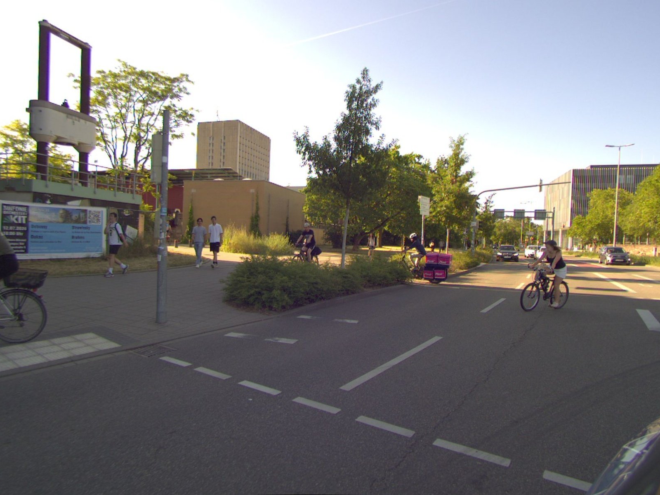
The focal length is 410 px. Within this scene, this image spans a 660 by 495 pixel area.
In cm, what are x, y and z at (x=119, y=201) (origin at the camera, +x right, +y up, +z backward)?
(-869, 181, -1639)

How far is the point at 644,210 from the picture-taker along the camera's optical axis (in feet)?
249

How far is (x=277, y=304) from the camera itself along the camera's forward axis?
27.5 ft

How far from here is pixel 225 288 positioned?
929 cm

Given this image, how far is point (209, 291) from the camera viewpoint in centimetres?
1005

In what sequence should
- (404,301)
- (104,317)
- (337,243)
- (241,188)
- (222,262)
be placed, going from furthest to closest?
(337,243) → (241,188) → (222,262) → (404,301) → (104,317)

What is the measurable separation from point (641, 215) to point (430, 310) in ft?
283

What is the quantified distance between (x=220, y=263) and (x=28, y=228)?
259 inches

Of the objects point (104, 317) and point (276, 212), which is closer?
point (104, 317)

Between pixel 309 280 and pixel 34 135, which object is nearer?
pixel 309 280

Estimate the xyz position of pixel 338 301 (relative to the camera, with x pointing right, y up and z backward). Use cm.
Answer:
(19, -125, -986)

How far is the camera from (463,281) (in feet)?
52.8

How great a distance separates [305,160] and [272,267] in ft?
13.2

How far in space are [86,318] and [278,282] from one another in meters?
3.47

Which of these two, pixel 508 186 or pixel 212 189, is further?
pixel 212 189

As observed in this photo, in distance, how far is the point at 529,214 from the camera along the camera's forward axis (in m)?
72.9

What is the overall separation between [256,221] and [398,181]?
1299 cm

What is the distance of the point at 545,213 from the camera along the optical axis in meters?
72.5

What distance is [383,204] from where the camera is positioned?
29879 millimetres

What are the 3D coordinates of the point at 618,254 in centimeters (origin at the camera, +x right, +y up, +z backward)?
(2303, -54, -3416)

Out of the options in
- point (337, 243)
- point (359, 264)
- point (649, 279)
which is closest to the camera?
point (359, 264)

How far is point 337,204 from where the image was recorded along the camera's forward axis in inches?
1227

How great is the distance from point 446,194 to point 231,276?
49.9ft
